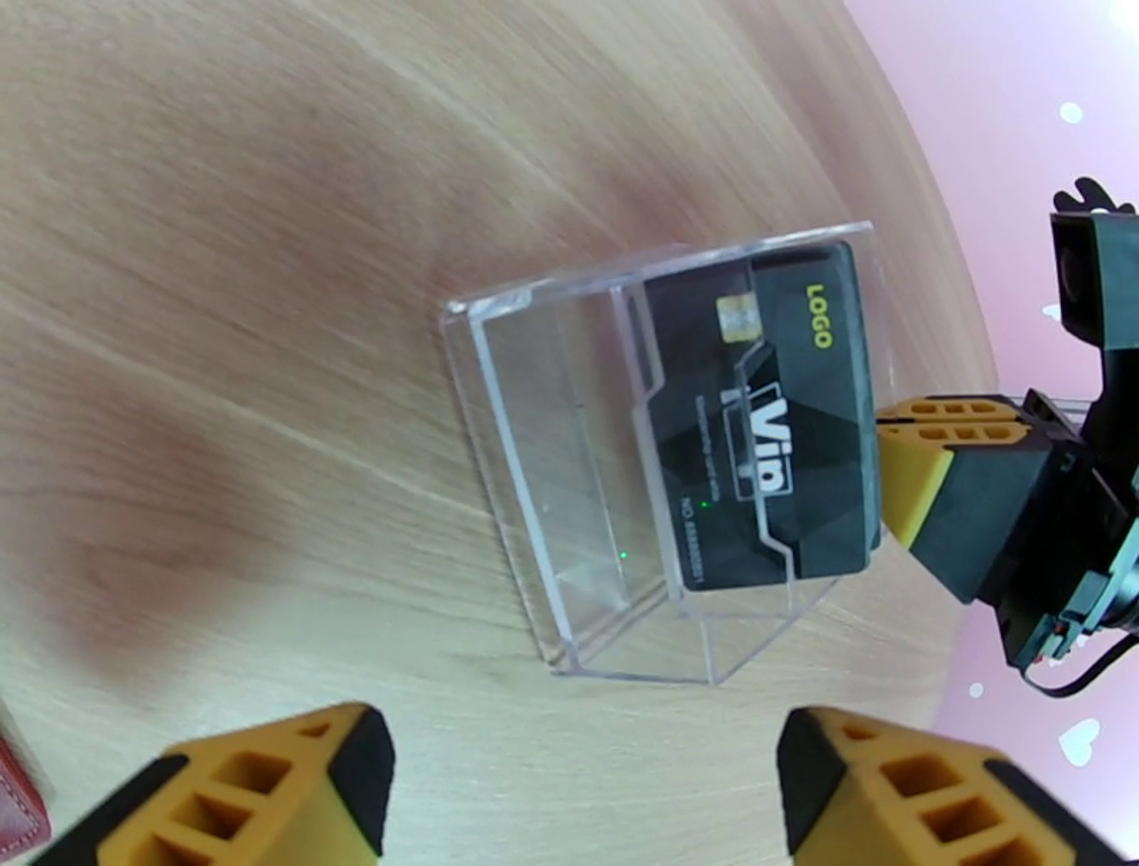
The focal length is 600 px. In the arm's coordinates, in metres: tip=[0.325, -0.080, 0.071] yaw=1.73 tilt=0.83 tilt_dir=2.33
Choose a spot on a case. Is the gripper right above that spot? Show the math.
Case: at (669, 403)
Where the gripper would land: (409, 634)
Gap right in the image ≈ 0.059 m
Gap up in the image ≈ 0.056 m
Image right, in the arm's axes = (cos(yaw), sin(yaw)) = (cos(1.73), sin(1.73)) = (-0.159, 0.987)
Image up, in the arm's axes = (-sin(yaw), cos(yaw)) = (-0.987, -0.159)
Move = gap right × image right + gap up × image up = 0.059 × (-0.159, 0.987) + 0.056 × (-0.987, -0.159) = (-0.065, 0.049) m
Goal = tip + move = (0.325, -0.080) + (-0.065, 0.049) = (0.260, -0.031) m
Distance to move = √((-0.065)² + 0.049²) = 0.081 m
Lined up (within 0.02 m)? 0.081 ≥ 0.02, so no
